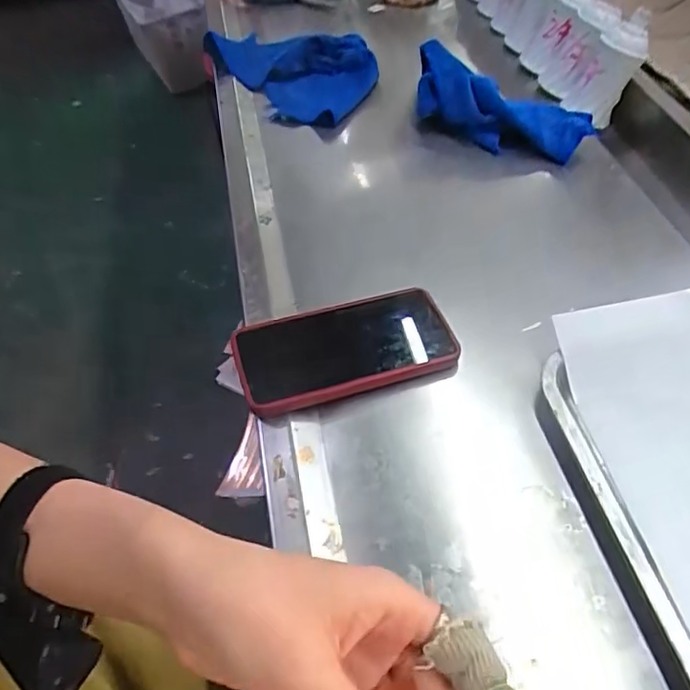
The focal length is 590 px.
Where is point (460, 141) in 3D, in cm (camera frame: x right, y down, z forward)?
(13.7, -24.0, 70.5)

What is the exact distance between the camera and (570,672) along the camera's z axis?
0.326m

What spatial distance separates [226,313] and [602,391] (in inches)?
44.64

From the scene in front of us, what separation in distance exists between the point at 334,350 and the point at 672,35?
2.232ft

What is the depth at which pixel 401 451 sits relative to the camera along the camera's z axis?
0.416 meters

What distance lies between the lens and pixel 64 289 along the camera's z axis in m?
1.593

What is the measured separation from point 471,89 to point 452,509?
0.487 m

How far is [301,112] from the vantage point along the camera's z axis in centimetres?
72.8

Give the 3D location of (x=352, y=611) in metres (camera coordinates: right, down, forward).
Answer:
(0.003, 0.105, 0.233)

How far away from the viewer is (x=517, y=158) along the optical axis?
688mm

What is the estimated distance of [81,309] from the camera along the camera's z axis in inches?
60.23

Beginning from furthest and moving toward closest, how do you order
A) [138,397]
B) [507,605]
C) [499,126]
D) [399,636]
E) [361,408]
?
[138,397] > [499,126] > [361,408] > [507,605] > [399,636]

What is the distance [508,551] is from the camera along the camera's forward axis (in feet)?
1.215

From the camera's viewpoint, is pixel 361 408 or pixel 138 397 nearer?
pixel 361 408

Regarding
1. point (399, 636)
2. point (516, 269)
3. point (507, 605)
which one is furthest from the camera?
point (516, 269)

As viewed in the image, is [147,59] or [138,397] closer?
[138,397]

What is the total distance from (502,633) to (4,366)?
151.6cm

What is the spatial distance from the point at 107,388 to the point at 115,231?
17.25 inches

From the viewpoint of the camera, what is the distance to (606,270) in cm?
72.8

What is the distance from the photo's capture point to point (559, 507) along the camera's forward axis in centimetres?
39.0

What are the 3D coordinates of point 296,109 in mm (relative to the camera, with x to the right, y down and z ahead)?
(-58, -285, 722)

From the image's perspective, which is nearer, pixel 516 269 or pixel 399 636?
pixel 399 636

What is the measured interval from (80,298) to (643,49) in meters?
1.362
